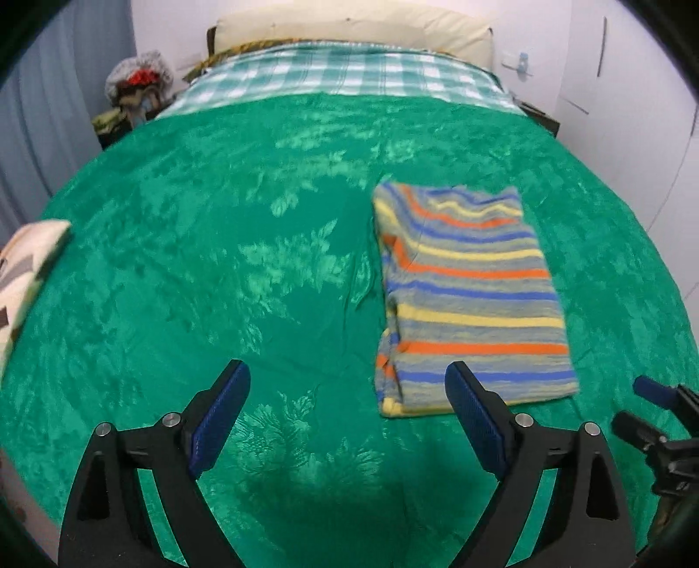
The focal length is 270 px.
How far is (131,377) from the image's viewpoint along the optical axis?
8.00 inches

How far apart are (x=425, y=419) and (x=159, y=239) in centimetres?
40.1

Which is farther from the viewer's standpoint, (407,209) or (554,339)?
(407,209)

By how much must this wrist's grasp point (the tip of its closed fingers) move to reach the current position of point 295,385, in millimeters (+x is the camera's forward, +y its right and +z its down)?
(80, -40, 45)

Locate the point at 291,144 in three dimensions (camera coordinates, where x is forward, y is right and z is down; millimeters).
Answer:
(483, -108, -290)

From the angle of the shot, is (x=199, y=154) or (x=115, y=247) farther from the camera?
(x=199, y=154)

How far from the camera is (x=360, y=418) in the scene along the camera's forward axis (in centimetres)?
19.4

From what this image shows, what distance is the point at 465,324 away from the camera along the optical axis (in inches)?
9.28

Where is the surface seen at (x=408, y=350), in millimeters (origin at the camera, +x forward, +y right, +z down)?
(219, 53, 51)

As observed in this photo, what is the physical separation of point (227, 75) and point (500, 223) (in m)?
1.50

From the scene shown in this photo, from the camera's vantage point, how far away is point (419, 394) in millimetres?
193

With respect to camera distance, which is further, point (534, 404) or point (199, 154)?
point (199, 154)

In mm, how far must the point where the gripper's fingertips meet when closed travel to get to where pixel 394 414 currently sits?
95

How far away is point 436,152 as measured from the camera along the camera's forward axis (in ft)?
1.52

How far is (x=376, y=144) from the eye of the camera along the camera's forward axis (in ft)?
1.58

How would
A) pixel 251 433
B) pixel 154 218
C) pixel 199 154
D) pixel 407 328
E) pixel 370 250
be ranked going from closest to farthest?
pixel 251 433, pixel 407 328, pixel 370 250, pixel 154 218, pixel 199 154

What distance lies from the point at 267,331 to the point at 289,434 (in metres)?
0.10

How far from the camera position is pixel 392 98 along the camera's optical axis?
0.76m

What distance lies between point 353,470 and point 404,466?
0.04m

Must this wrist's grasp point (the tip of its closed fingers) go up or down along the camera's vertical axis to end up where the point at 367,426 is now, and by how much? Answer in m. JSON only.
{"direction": "down", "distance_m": 0.072}

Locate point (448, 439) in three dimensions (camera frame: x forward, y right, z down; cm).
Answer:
(17.9, 8.2, 11.9)

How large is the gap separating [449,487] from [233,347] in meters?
0.22

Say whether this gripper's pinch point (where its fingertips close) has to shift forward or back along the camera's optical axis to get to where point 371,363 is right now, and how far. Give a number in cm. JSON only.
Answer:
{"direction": "forward", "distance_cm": 9.2}

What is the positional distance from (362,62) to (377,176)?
1073mm

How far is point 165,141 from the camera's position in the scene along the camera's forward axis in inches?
23.95

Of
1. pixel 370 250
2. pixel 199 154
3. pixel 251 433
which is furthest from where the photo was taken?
pixel 199 154

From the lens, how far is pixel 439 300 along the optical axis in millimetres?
250
